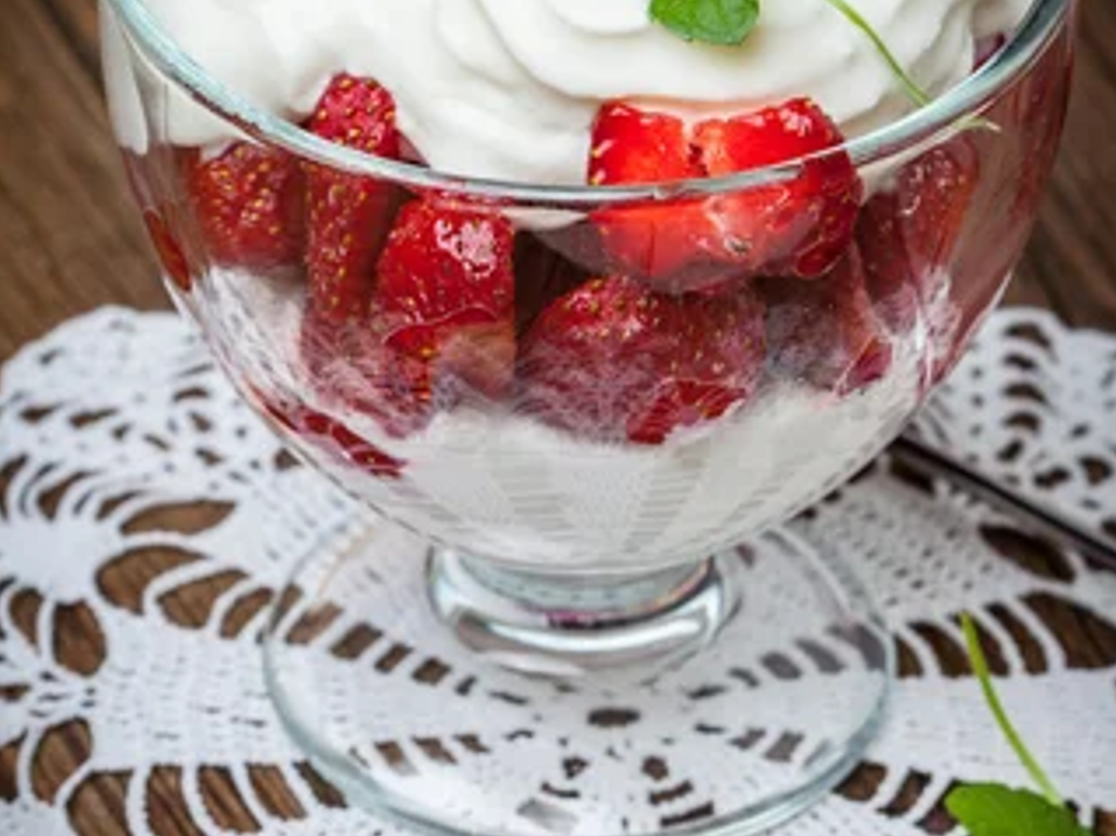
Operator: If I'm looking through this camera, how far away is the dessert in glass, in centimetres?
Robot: 43.8
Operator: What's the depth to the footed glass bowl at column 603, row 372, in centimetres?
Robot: 45.0
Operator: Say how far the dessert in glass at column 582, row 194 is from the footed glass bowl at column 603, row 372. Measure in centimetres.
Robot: 2.2
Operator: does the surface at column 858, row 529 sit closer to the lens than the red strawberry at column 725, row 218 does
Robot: no
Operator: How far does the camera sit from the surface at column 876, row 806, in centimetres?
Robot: 51.3
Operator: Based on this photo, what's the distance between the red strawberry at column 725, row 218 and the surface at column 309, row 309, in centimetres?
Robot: 5.3
